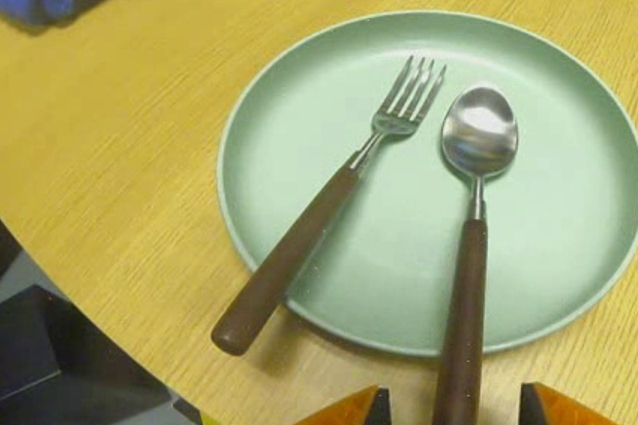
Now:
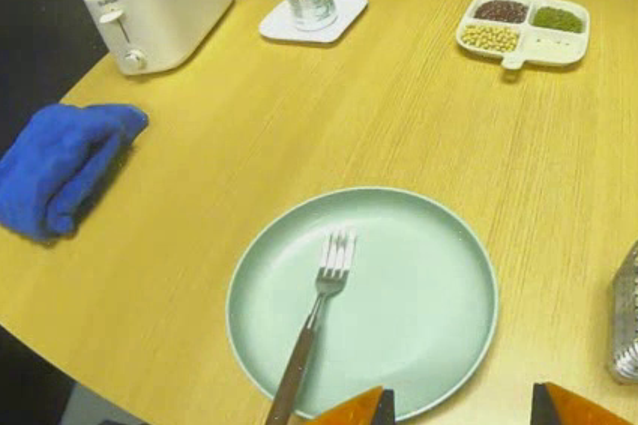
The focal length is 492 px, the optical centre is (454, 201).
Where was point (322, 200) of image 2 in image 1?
[407, 17]
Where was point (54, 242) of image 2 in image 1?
[43, 30]
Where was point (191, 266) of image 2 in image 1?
[196, 75]
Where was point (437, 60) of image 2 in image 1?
out of view
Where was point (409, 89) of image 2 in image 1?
out of view
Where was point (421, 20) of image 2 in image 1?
out of view
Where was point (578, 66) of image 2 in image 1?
out of view
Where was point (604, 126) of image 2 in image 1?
out of view
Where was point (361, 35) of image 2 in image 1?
out of view
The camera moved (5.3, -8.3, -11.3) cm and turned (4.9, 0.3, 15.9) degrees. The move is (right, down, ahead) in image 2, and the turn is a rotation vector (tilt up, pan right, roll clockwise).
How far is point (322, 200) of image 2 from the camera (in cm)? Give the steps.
Same point in image 1: (407, 17)
Lens distortion: too large to triangulate
Depth by eye ~ 38.5 cm
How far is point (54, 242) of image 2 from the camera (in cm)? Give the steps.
Same point in image 1: (43, 30)
Lens distortion: too large to triangulate
Depth by eye ~ 39.5 cm
